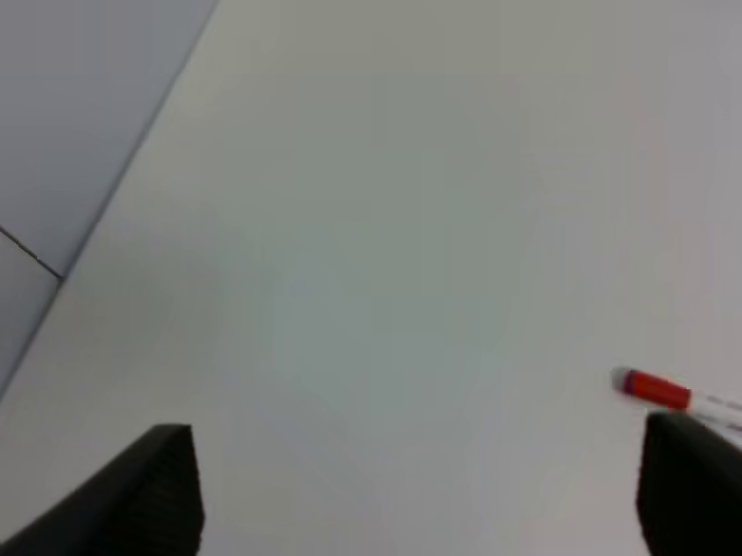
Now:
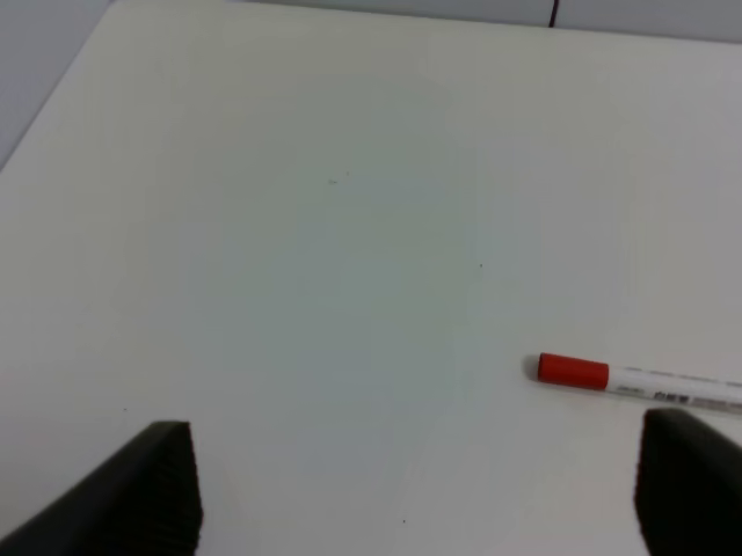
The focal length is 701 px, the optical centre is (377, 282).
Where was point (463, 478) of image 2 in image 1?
[536, 476]
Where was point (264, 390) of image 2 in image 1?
[375, 368]
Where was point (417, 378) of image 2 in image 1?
[510, 375]
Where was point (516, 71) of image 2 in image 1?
[669, 32]
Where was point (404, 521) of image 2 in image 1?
[480, 506]
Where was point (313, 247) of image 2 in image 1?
[431, 226]
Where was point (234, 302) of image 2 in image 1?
[355, 276]
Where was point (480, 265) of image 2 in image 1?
[588, 266]
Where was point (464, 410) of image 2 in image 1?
[548, 413]
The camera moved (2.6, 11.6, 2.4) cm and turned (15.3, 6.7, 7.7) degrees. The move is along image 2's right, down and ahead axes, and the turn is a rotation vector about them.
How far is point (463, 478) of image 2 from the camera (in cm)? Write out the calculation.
In image 1: (536, 476)
Lens distortion: small
With the camera's turn undone = (536, 476) rotated by (-15.3, -6.7, -7.7) degrees = (505, 670)
Parallax in y = 670 - 478 = 192 px
Pixels from centre = 670 - 282 = 388 px
Depth = (focal length * move down - pixels from centre * move ahead) / parallax = (701 * 11.6 - 388 * 2.4) / 192 = (8131.6 - 931.2) / 192 = 7200.4 / 192 = 37.5 cm
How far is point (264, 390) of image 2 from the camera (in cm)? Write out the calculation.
In image 1: (375, 368)
Lens distortion: small
With the camera's turn undone = (375, 368) rotated by (-15.3, -6.7, -7.7) degrees = (315, 576)
Parallax in y = 576 - 390 = 186 px
Pixels from centre = 576 - 282 = 294 px
Depth = (focal length * move down - pixels from centre * move ahead) / parallax = (701 * 11.6 - 294 * 2.4) / 186 = (8131.6 - 705.6) / 186 = 7426 / 186 = 39.9 cm
